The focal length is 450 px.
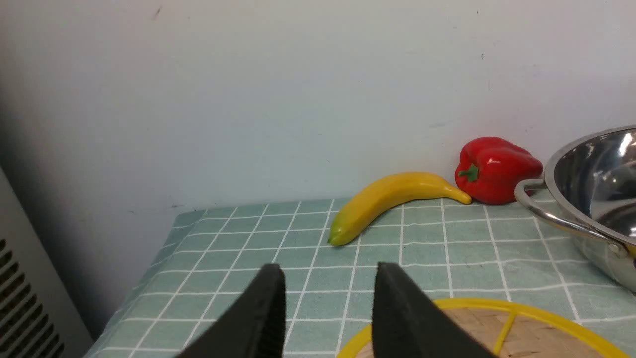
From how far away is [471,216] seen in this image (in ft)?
1.67

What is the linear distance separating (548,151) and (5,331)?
69.3 cm

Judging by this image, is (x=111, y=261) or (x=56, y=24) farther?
(x=111, y=261)

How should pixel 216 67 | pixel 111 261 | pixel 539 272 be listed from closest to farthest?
pixel 539 272, pixel 216 67, pixel 111 261

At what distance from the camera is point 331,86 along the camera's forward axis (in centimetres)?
54.1

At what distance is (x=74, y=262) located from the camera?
0.72m

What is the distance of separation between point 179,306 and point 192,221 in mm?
185

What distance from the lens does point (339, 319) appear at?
388 mm

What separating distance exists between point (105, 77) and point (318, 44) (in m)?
0.28

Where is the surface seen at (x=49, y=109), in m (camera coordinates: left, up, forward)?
(0.360, 0.100, 0.601)

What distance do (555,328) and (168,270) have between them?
38.8cm

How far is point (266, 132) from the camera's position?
0.58 metres

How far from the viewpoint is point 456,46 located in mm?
508

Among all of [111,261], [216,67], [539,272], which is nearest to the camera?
[539,272]

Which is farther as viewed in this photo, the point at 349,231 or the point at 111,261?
the point at 111,261

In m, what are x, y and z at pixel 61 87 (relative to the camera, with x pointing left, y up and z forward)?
(0.335, 0.126, 0.584)

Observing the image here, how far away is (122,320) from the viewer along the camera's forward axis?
0.44m

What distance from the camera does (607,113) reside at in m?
0.52

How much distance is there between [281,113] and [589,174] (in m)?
0.35

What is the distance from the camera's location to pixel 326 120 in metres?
0.56

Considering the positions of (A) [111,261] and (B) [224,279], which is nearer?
(B) [224,279]

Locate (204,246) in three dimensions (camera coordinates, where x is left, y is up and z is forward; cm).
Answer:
(13.8, -7.4, 54.0)

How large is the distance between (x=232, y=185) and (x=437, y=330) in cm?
55.6
